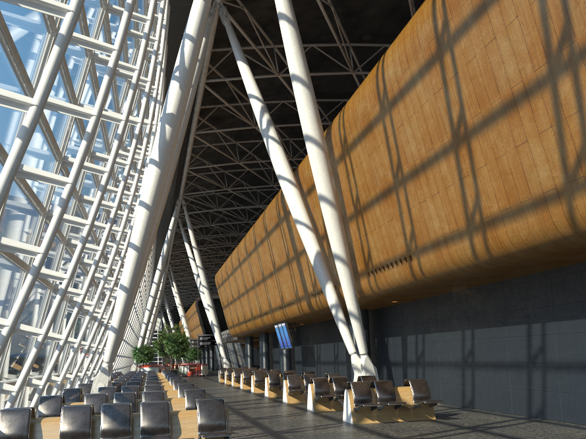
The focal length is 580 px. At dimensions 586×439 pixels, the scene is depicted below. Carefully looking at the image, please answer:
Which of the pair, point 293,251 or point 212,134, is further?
point 212,134

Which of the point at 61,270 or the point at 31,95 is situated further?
the point at 61,270

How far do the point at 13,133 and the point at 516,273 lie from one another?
977 cm

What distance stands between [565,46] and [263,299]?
23.2 m

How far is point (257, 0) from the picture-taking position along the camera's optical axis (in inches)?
1061

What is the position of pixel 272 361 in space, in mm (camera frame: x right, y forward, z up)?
(-1338, 37514, -9364)

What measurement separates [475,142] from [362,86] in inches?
183

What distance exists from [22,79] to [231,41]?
14.6m

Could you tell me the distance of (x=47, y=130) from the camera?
388 inches

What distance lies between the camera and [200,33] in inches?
627

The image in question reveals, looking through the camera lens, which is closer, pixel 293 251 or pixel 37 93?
pixel 37 93

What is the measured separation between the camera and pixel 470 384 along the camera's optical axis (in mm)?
14439

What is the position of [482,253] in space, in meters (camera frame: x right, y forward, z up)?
(3.59, 11.10, -0.66)

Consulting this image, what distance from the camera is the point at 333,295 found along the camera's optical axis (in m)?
18.4

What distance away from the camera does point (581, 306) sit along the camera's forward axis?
10.9 metres

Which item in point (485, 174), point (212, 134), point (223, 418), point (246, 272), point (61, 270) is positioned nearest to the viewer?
point (223, 418)

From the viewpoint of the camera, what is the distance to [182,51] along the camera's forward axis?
1581 cm

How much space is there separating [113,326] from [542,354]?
414 inches

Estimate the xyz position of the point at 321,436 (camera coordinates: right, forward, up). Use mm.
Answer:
(523, 10201, -3932)

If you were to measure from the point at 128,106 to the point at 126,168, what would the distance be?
274 centimetres

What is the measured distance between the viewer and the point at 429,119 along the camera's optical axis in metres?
11.9

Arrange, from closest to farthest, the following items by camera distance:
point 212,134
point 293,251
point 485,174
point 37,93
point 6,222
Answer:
point 37,93 → point 6,222 → point 485,174 → point 293,251 → point 212,134

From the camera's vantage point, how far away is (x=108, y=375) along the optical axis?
49.7ft
